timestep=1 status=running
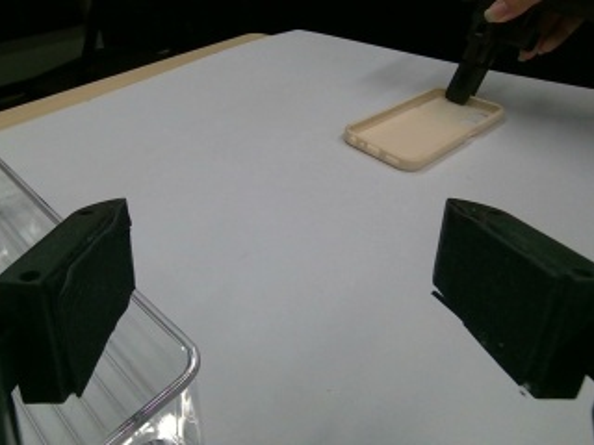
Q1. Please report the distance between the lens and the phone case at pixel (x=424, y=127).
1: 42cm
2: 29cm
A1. 1

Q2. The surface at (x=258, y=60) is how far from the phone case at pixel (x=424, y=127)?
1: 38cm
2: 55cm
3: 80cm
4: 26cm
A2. 4

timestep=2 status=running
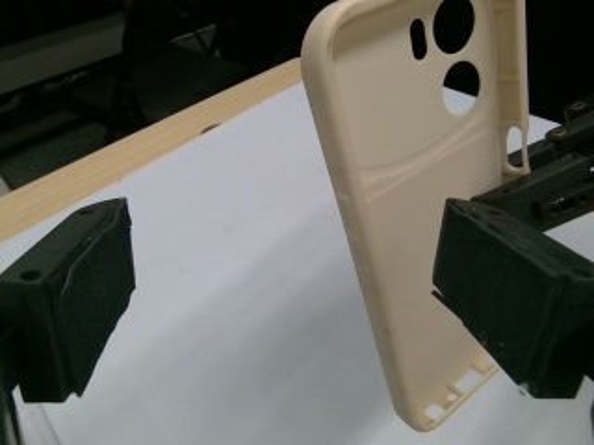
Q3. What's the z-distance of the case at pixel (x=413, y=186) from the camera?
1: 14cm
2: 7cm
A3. 1

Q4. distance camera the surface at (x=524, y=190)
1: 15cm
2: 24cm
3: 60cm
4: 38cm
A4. 1

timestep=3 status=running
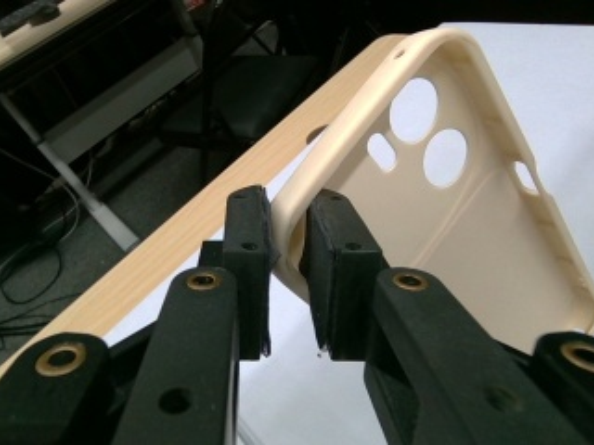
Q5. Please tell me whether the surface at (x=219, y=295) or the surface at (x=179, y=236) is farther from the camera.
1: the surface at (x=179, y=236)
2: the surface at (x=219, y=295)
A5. 1

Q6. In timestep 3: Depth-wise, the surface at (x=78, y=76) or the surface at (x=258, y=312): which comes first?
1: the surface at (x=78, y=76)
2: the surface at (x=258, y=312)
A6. 2

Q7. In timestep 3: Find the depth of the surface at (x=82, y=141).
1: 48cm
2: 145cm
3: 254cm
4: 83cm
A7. 2

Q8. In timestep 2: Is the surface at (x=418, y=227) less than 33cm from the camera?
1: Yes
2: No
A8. 1

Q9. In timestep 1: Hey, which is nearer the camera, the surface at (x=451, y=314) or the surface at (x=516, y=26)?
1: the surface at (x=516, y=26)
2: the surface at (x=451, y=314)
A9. 2

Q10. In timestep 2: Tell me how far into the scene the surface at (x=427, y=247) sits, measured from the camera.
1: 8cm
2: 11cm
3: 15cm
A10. 3

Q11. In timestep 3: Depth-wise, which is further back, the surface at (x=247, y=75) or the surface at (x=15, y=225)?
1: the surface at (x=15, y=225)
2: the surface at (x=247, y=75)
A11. 1

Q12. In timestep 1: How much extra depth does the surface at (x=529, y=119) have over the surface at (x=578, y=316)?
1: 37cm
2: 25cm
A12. 1

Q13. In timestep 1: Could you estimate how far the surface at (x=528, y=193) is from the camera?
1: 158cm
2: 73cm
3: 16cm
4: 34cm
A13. 4

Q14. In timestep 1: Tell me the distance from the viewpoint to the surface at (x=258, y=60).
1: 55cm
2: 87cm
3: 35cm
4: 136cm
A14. 1

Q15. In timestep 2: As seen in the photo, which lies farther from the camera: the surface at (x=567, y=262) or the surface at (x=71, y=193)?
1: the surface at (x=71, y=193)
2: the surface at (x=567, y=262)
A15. 1

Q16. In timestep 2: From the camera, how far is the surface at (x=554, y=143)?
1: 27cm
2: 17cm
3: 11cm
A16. 2

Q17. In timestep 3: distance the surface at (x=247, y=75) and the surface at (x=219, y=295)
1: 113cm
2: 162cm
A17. 1

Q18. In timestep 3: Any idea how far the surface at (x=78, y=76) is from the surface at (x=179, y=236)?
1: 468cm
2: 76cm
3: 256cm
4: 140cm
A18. 4

